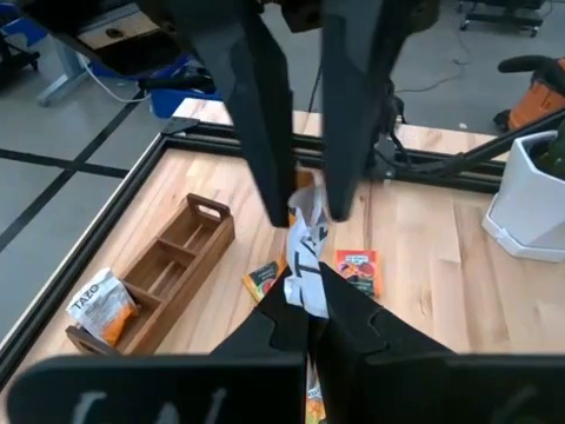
Before the grasp: does the white TAZO packet at pixel (101, 306) fit within a 200 millimetres grip aperture? Reply YES or NO. YES
At what distance from the camera does the white TAZO packet at pixel (101, 306) appear, in millimeters? 427 millimetres
